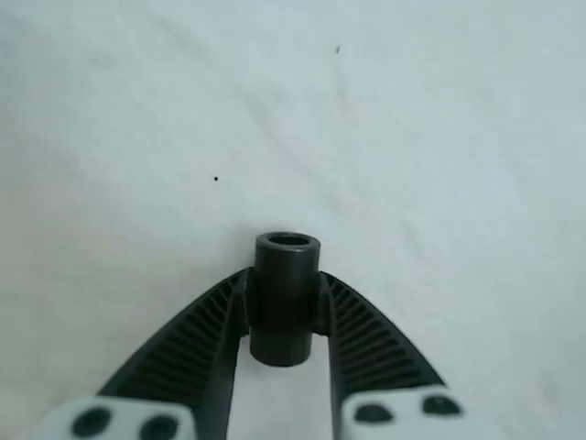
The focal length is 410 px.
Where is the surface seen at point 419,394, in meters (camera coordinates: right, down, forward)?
(0.023, 0.034, 0.080)

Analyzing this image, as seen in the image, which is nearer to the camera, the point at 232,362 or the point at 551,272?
the point at 232,362

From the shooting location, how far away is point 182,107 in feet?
0.467

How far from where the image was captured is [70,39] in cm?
13.6

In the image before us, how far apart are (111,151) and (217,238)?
4.7 centimetres

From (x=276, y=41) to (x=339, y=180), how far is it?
0.054 metres

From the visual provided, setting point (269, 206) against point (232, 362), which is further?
point (269, 206)

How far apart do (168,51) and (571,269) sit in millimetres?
181

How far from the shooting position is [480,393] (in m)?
0.178

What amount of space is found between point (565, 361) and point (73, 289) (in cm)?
20.4

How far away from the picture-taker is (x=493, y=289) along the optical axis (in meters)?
0.173

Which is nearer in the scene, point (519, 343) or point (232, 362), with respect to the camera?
point (232, 362)

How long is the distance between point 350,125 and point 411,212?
0.042 m

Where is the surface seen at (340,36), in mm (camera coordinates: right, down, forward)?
(14, -66, 149)

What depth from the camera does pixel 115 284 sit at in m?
0.150

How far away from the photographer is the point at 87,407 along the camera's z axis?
0.076m

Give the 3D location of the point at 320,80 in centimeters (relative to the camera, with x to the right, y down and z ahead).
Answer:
(0.7, -5.1, 15.0)

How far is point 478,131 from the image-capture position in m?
0.164

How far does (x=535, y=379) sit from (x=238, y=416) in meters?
0.128

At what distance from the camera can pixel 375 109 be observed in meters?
0.156

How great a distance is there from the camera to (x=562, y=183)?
171 mm
